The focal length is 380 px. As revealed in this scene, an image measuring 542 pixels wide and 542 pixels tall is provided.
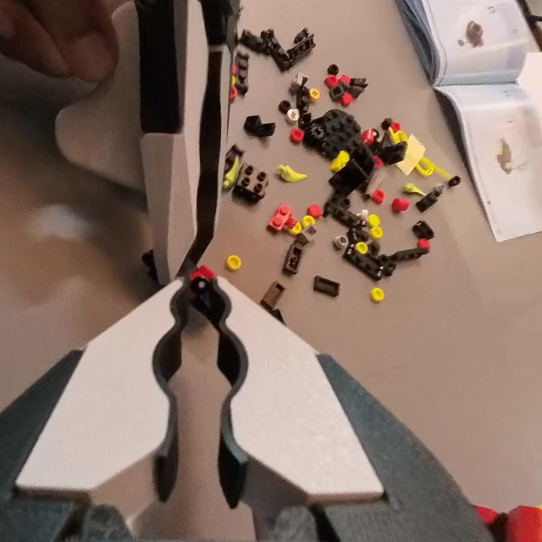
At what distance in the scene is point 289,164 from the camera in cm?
24.9

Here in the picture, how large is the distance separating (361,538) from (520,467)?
26.2cm

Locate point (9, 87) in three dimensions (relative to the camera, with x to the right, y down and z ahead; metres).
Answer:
(-0.131, -0.091, 0.177)

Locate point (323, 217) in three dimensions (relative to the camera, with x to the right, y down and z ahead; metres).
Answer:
(0.029, -0.031, 0.249)

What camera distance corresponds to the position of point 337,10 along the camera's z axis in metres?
0.32

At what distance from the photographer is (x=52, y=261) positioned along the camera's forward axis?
0.16 m

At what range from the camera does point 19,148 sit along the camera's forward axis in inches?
6.71

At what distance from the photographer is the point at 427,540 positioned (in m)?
0.06

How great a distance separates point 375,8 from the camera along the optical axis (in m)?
0.34

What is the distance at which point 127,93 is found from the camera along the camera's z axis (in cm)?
13.8

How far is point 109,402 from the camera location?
72mm

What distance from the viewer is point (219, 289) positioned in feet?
0.40

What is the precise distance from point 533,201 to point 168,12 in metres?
0.34

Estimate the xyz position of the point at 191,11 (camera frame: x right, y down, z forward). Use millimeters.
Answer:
(-27, -81, 126)
